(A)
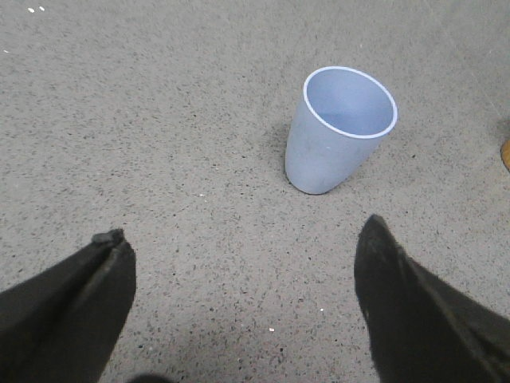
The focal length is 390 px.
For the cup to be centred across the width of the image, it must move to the left.
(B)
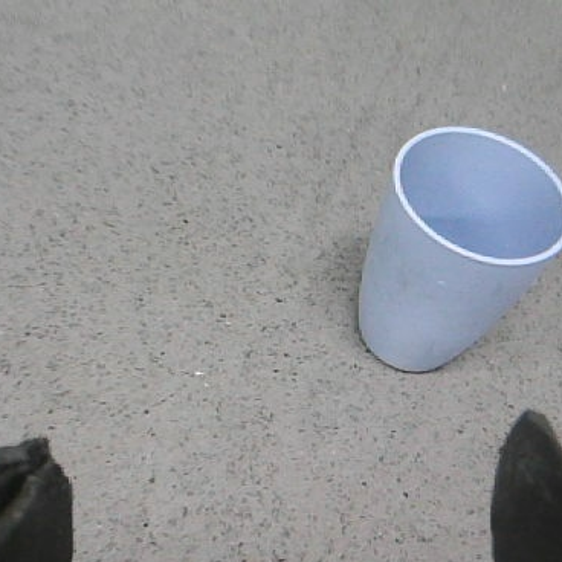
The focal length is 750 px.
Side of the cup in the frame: right.
